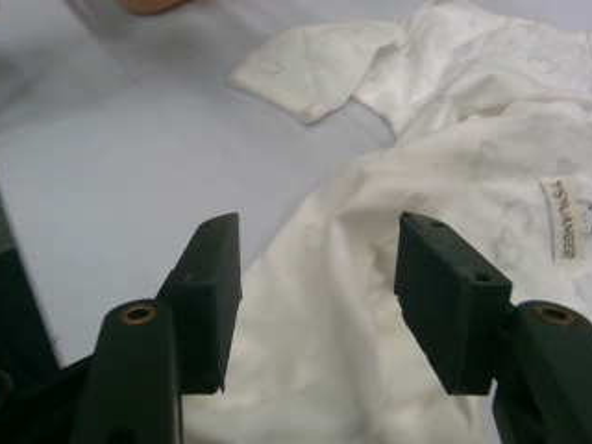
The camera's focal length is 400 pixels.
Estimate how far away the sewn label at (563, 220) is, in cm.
20.0
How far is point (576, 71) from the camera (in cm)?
25.8
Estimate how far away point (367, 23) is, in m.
0.301
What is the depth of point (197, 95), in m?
0.273
